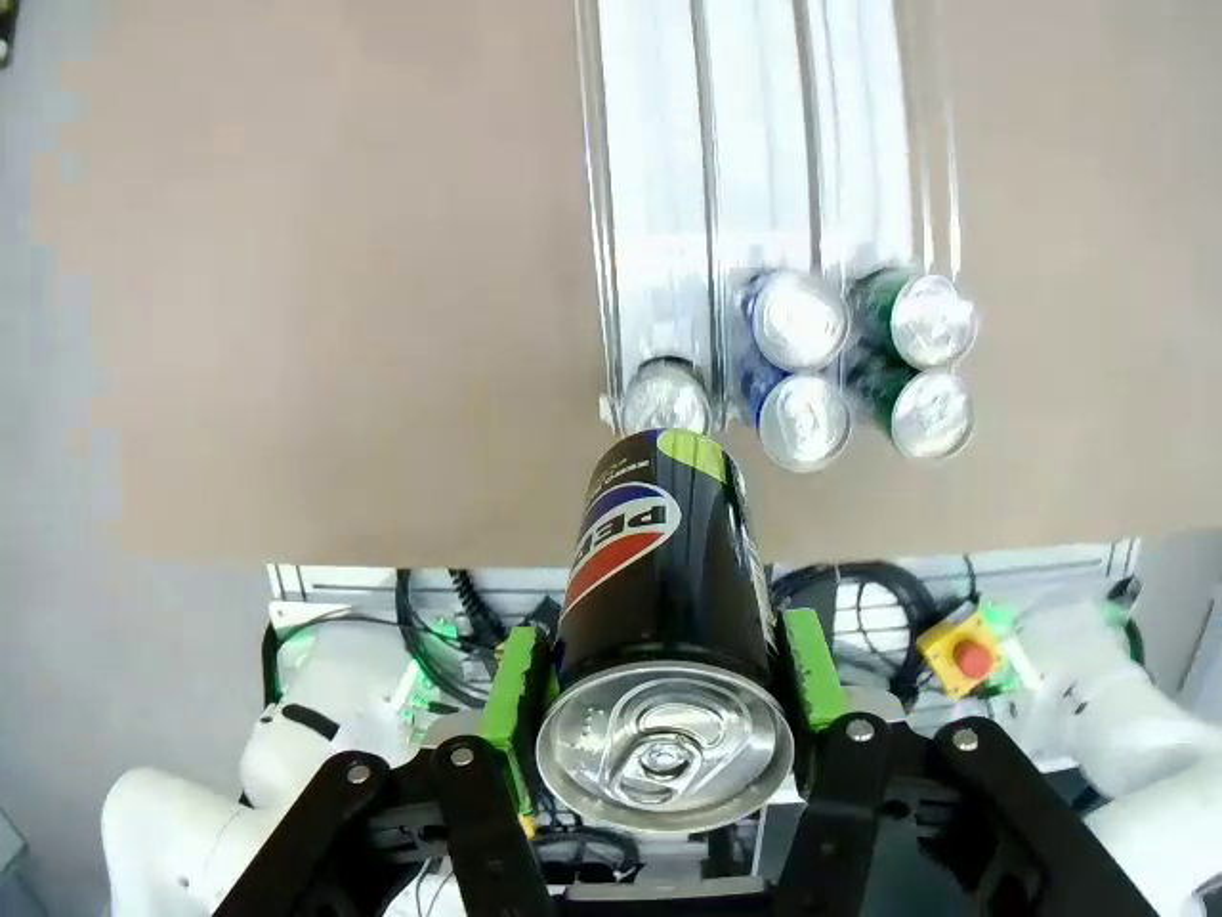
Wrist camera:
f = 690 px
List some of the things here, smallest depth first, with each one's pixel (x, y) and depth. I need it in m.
1. green soda can: [921, 319]; 0.336 m
2. green soda can: [927, 415]; 0.351 m

